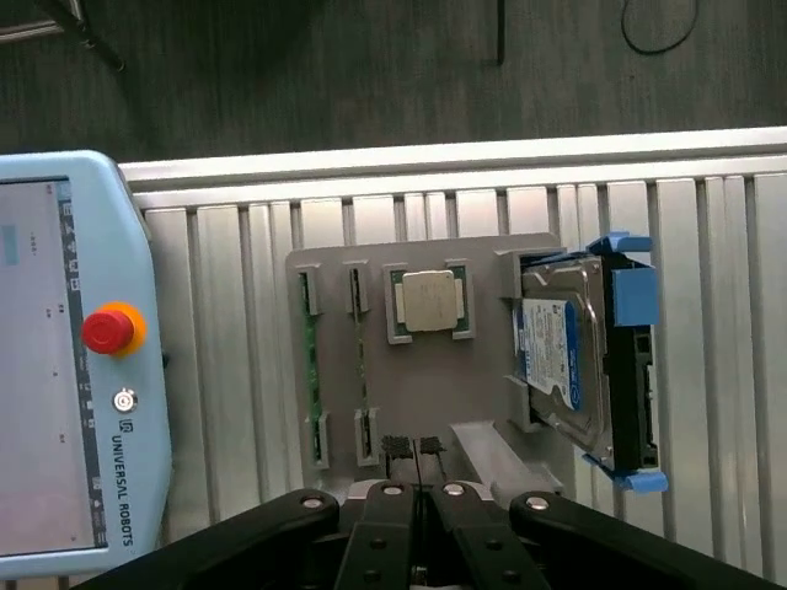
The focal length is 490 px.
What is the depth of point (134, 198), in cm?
36.7
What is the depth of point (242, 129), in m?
1.20
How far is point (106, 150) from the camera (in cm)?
119.1
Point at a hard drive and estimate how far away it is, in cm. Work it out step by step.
Position in the image: (583, 343)
Opposite edges: (586, 253), (586, 451)
Size in pixels = 451 - 253 = 198 px
Real size: about 10.2 cm
Depth = focal length * real size / size in pixels = 490 * 10.2 / 198 = 25.2 cm
